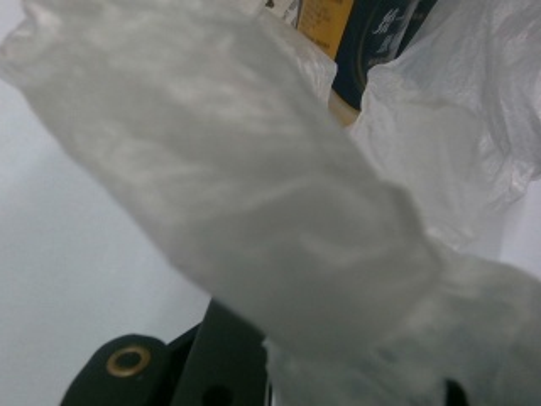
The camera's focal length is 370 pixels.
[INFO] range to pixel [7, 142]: 7.7 in.
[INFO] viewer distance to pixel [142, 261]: 6.5 in.
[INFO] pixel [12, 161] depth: 7.4 in.
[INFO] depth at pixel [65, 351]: 5.5 in.
